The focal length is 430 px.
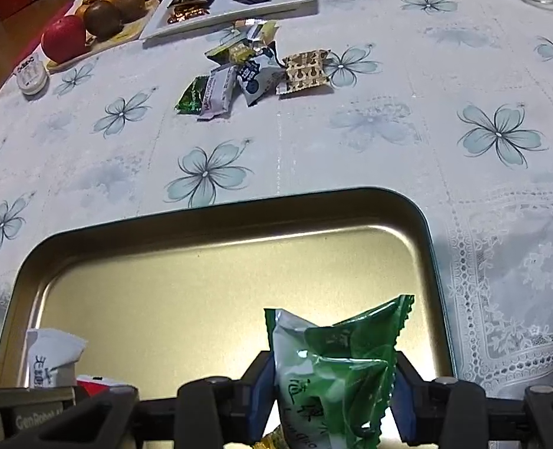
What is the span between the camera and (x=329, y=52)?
1.495 feet

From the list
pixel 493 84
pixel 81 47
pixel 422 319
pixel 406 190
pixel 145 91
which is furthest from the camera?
pixel 81 47

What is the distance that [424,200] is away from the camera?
0.31m

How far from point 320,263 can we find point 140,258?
140mm

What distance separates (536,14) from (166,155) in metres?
0.47

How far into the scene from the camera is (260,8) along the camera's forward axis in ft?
1.73

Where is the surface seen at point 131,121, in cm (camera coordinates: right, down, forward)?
(-16.2, -11.4, 46.1)

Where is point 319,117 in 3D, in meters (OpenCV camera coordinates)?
(0.037, -0.097, 0.389)

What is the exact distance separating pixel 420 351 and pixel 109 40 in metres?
0.65

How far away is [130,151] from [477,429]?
0.42 m

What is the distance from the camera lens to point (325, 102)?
0.40m

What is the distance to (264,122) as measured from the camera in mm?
401

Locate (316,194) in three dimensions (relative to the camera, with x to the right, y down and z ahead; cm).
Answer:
(2.6, -2.0, 28.8)

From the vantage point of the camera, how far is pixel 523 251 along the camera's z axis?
0.27 m

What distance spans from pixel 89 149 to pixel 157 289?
0.23 m

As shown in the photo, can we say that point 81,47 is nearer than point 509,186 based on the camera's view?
No

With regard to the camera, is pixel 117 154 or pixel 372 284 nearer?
pixel 372 284

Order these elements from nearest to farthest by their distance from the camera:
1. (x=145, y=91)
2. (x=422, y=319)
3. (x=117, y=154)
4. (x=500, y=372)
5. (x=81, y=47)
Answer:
(x=500, y=372) → (x=422, y=319) → (x=117, y=154) → (x=145, y=91) → (x=81, y=47)

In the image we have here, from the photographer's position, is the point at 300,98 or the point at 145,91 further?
the point at 145,91

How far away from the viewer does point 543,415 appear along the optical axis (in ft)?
0.22

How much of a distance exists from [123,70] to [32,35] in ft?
6.12

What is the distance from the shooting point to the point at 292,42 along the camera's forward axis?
487 mm

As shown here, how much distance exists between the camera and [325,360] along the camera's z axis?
0.423ft
